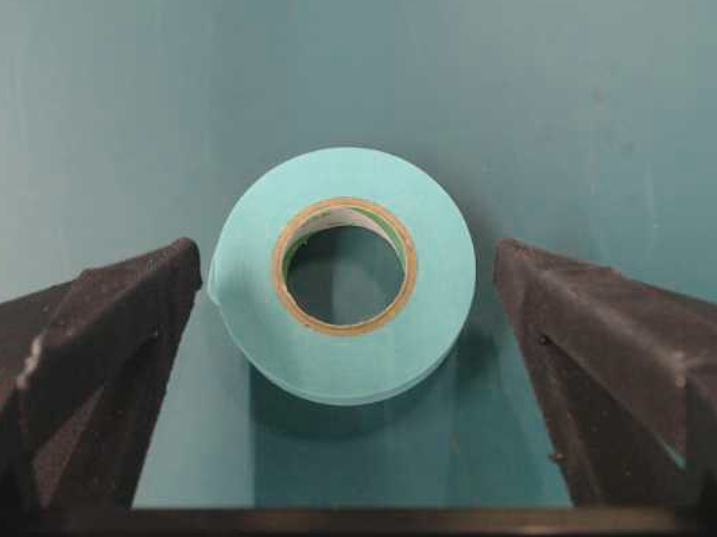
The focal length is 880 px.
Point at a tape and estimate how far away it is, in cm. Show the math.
Location: (359, 364)
Opposite edges: (254, 183), (436, 365)
Span in pixels = sqrt((436 - 254)^2 + (365 - 183)^2) = 257 px
Physical span ≈ 5.4 cm
Distance from the camera = focal length * physical span / span in pixels = 880 * 5.4 / 257 = 18.5 cm
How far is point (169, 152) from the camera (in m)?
0.202
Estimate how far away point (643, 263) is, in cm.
18.7
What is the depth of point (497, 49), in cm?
20.6
